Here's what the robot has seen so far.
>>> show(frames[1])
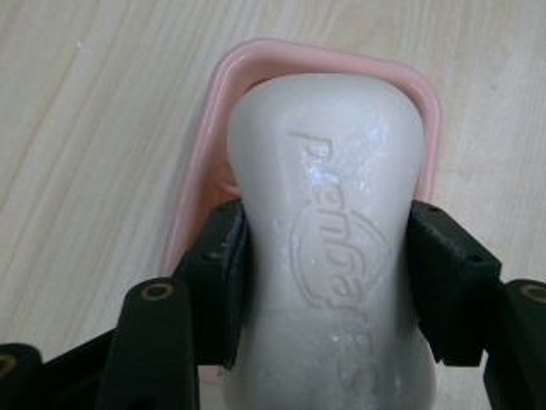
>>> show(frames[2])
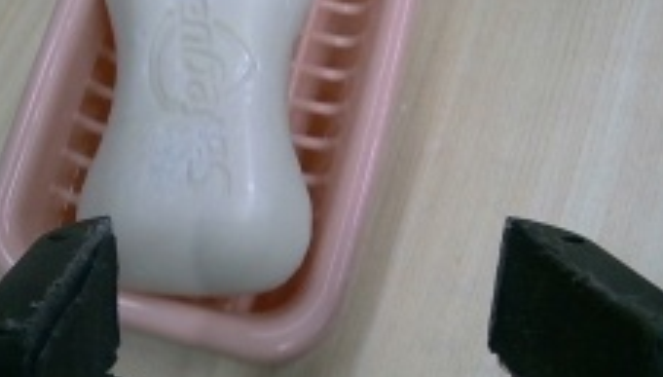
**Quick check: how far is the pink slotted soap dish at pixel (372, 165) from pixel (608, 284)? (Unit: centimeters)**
7.2

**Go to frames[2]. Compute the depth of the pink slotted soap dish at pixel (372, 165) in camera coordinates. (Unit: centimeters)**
14.7

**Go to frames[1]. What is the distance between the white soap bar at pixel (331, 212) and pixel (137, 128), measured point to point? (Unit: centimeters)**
12.4

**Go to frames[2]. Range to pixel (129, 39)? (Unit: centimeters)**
13.4

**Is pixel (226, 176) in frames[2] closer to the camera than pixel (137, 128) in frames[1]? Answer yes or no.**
Yes

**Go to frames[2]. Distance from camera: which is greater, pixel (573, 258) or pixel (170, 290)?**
pixel (170, 290)

